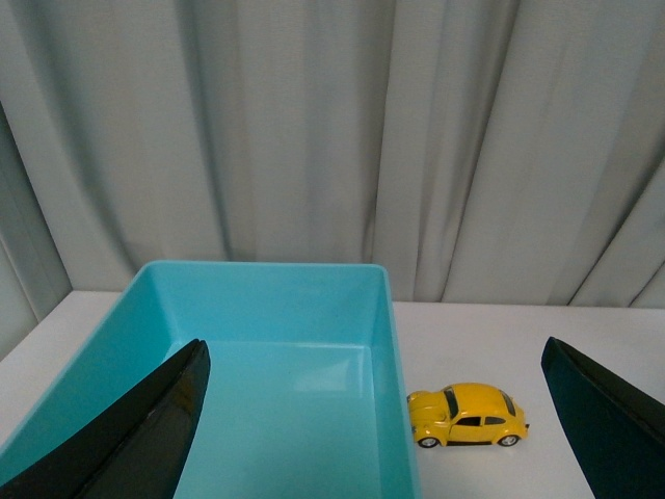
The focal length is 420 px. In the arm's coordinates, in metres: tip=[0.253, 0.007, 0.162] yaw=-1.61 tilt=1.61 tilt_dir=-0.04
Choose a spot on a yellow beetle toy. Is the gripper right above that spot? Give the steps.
Yellow beetle toy: at (467, 415)
Spot straight below the gripper: below the image
Offset right in the image ≈ 0.108 m
Offset up in the image ≈ 0.159 m
Image right, in the arm's axes = (cos(yaw), sin(yaw)) = (cos(-1.61), sin(-1.61)) = (-0.039, -0.999)
Image up, in the arm's axes = (-sin(yaw), cos(yaw)) = (0.999, -0.039)
Move = offset right × image right + offset up × image up = 0.108 × (-0.039, -0.999) + 0.159 × (0.999, -0.039) = (0.155, -0.114) m
Target = tip + move = (0.253, 0.007) + (0.155, -0.114) = (0.408, -0.107) m
Length of the move = √(0.155² + (-0.114)²) = 0.192 m
Lined up (within 0.02 m)? 0.192 ≥ 0.02, so no
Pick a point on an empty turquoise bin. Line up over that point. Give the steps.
Empty turquoise bin: at (390, 355)
Spot straight below the gripper: below the image
Offset right in the image ≈ 0.040 m
Offset up in the image ≈ 0.170 m
Image right, in the arm's axes = (cos(yaw), sin(yaw)) = (cos(-1.61), sin(-1.61)) = (-0.039, -0.999)
Image up, in the arm's axes = (-sin(yaw), cos(yaw)) = (0.999, -0.039)
Move = offset right × image right + offset up × image up = 0.040 × (-0.039, -0.999) + 0.170 × (0.999, -0.039) = (0.168, -0.047) m
Target = tip + move = (0.253, 0.007) + (0.168, -0.047) = (0.421, -0.040) m
Length of the move = √(0.168² + (-0.047)²) = 0.174 m
Already lined up (within 0.02 m)? 0.174 ≥ 0.02, so no
